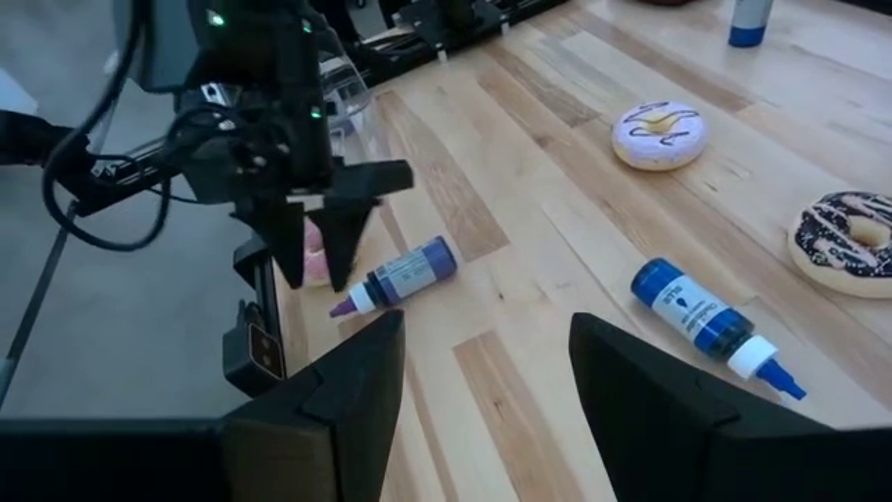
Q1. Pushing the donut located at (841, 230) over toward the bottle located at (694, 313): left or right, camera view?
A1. Left.

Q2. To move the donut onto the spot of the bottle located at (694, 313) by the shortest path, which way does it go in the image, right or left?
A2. Left.

